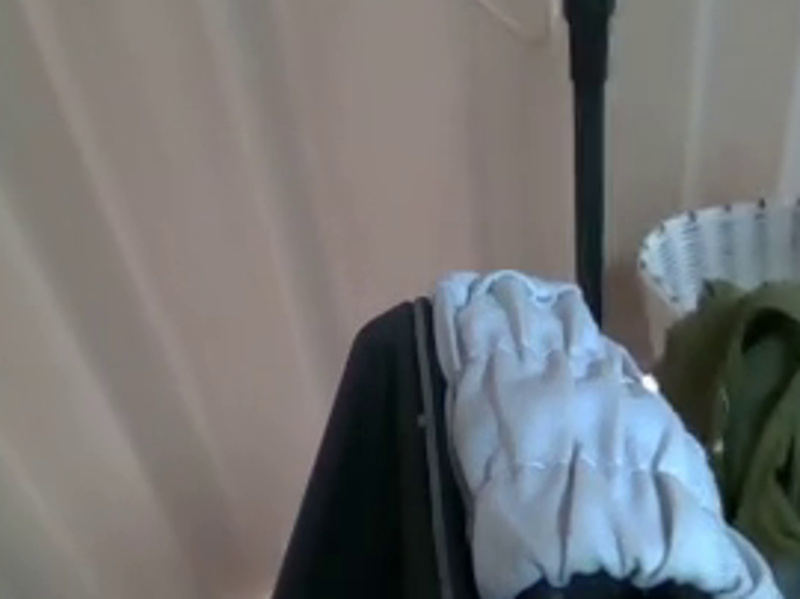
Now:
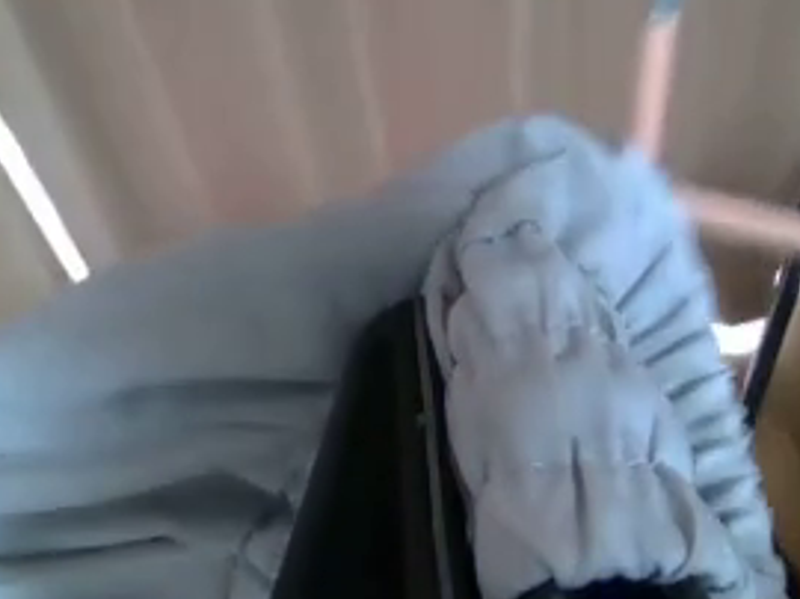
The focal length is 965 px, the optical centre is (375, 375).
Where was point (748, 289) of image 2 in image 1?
hidden
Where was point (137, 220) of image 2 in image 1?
out of view
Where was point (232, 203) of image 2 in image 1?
out of view
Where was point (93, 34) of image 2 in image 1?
out of view
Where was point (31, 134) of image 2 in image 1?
out of view
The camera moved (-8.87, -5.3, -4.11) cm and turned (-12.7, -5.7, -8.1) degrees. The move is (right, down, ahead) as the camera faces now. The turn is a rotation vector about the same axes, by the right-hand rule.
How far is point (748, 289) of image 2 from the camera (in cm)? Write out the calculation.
In image 1: hidden, so can't triangulate
Estimated depth ≈ 122.5 cm
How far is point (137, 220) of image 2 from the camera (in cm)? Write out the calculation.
In image 1: out of view, so can't triangulate
Estimated depth ≈ 73.3 cm
